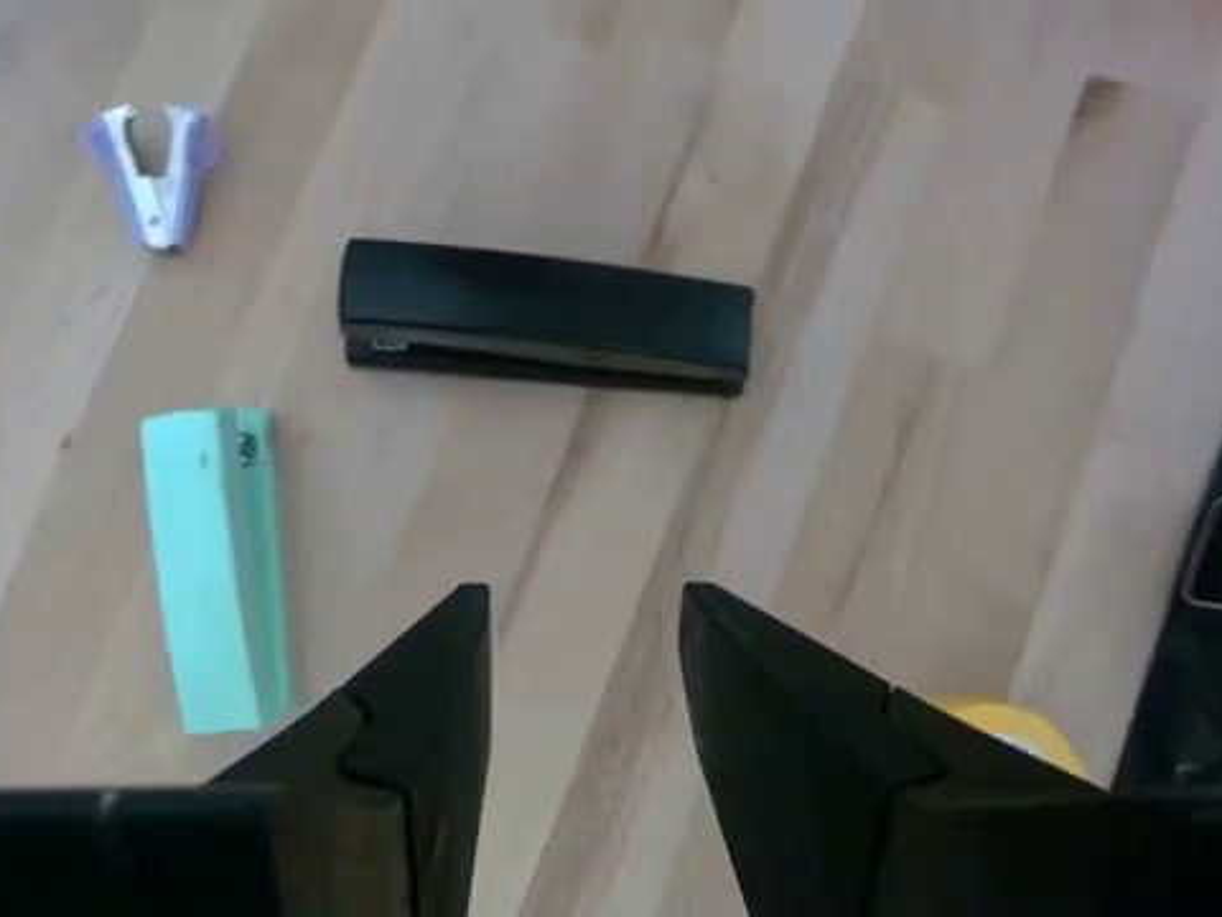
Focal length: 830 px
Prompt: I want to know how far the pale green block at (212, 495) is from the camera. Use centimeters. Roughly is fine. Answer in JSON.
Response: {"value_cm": 28}

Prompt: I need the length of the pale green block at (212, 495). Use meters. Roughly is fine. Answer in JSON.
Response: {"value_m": 0.11}

